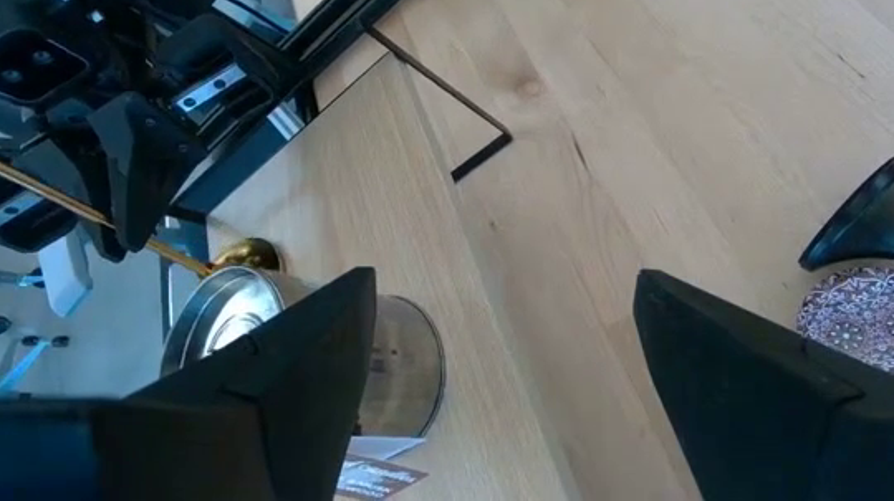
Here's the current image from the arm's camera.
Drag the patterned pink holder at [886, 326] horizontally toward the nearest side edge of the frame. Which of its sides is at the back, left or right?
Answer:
left
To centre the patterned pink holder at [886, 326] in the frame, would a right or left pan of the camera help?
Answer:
right
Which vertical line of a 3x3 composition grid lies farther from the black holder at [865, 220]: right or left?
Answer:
left
